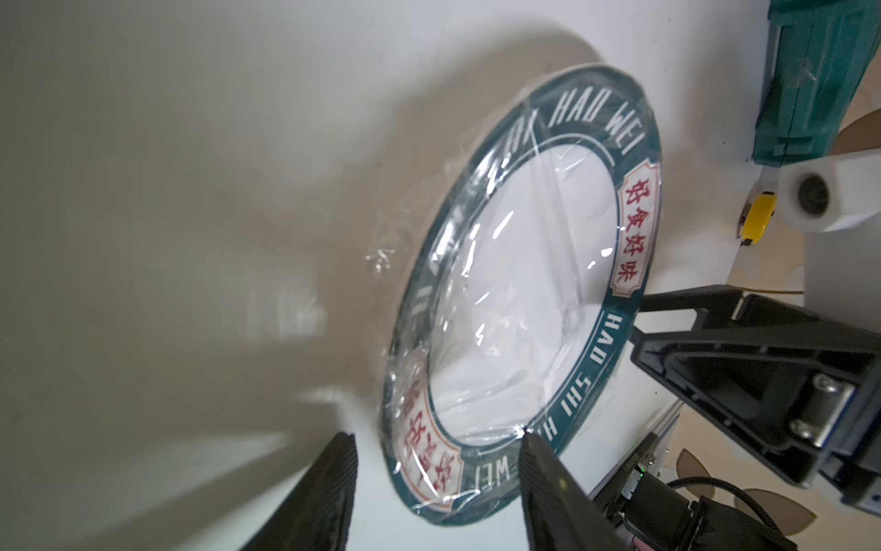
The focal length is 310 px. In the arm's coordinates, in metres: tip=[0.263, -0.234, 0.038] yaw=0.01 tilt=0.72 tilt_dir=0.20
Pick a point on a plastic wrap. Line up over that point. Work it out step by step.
Plastic wrap: pixel (530, 272)
Spot straight below the gripper: (398, 406)
Gap right in the picture ≈ 0.064 m
Gap up in the picture ≈ 0.035 m
Picture right, in the arm's axes = (cos(yaw), sin(yaw)) = (cos(0.01), sin(0.01)) = (1.000, 0.010)
Picture up, in the arm's axes = (-sin(yaw), cos(yaw)) = (-0.010, 1.000)
Move = gap right × picture right + gap up × picture up = 0.064 × (1.000, 0.010) + 0.035 × (-0.010, 1.000) = (0.064, 0.036) m
Target = tip + move = (0.263, -0.234) + (0.064, 0.036) = (0.327, -0.198) m
Length of the move = √(0.064² + 0.036²) = 0.073 m
Already lined up (within 0.02 m)? 0.073 ≥ 0.02, so no
